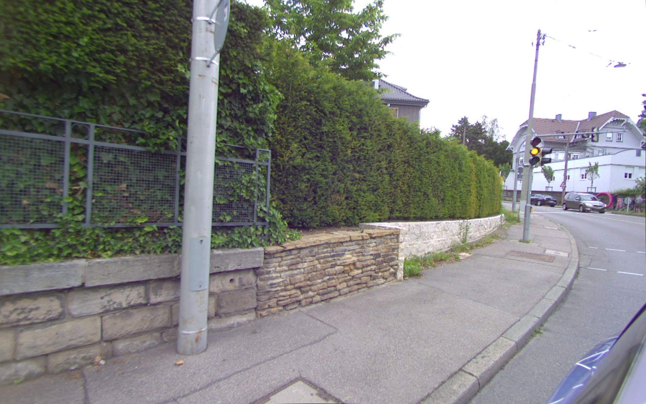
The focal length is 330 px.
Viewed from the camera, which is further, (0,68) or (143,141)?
(143,141)

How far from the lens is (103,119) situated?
283cm

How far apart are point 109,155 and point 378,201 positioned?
4.68 meters

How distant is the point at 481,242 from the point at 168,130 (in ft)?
29.2

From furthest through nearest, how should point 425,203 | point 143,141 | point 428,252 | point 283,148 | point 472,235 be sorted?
point 472,235, point 425,203, point 428,252, point 283,148, point 143,141

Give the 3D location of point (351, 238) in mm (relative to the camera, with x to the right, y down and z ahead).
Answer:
(443, 519, 4481)

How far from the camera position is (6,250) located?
2.30 m

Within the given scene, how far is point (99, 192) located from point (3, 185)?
1.89 ft

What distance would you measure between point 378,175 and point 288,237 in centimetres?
341

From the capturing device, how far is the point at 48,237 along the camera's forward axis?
2.53 meters

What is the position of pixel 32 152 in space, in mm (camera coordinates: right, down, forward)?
(-2152, -331, 2508)

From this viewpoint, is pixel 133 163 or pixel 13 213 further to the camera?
pixel 133 163

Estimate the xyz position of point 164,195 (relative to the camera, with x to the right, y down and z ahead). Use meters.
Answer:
(-1.43, -0.03, 3.09)

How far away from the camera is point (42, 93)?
258 cm

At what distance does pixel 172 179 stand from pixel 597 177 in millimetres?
56988

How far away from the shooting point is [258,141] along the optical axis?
3724mm

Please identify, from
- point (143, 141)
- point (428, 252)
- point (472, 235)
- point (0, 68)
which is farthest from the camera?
point (472, 235)

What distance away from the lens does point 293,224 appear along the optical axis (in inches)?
192

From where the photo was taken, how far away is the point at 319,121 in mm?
5201

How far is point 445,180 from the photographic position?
9.03m

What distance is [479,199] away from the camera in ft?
39.3

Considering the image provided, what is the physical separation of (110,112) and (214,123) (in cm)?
91

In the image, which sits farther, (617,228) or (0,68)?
(617,228)
